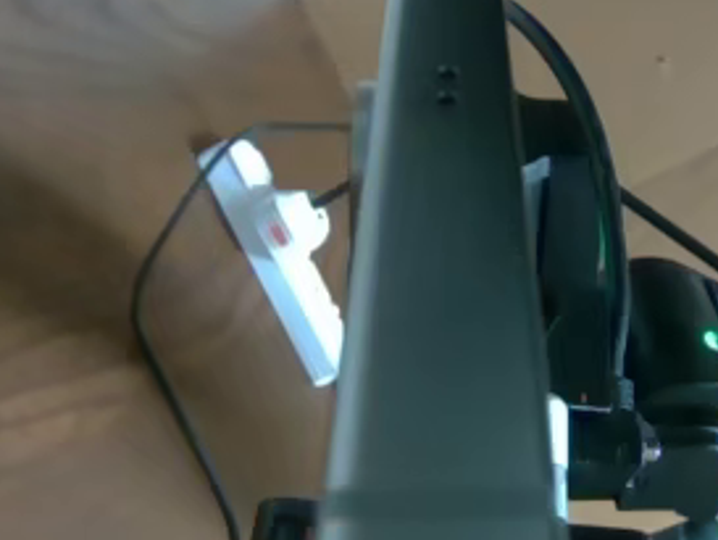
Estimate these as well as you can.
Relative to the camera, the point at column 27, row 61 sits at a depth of 22 inches.
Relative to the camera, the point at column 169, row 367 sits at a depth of 22 inches.
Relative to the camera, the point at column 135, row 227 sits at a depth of 23 inches.
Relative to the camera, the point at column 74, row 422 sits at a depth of 18 inches.
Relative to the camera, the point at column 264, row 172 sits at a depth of 28 inches.
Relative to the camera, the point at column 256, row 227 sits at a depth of 27 inches.
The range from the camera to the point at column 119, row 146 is 24 inches.
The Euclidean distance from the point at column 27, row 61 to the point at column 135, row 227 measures 5 inches.
